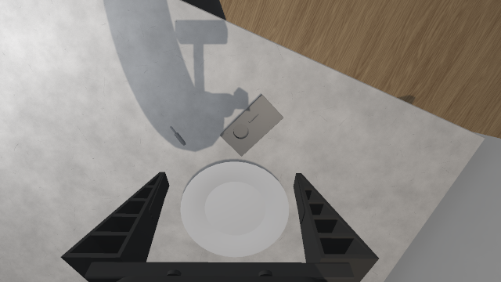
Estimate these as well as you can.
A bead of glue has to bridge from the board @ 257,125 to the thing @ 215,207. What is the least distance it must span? ~12 mm
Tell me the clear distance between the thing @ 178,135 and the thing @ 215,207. ~66 mm
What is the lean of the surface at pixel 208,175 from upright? ~79 degrees
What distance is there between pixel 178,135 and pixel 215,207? ~186 mm
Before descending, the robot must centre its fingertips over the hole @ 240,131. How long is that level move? ~45 mm
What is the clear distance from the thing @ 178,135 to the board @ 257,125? ~77 mm
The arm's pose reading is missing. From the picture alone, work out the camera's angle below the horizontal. ~74 degrees
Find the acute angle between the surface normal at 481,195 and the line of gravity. ~90 degrees
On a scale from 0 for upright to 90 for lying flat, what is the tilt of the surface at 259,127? ~90 degrees
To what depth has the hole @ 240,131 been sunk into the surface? ~11 mm
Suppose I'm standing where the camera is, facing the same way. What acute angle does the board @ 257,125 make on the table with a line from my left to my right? ~44 degrees
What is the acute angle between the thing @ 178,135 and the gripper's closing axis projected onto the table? ~56 degrees
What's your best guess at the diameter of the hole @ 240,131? ~32 mm
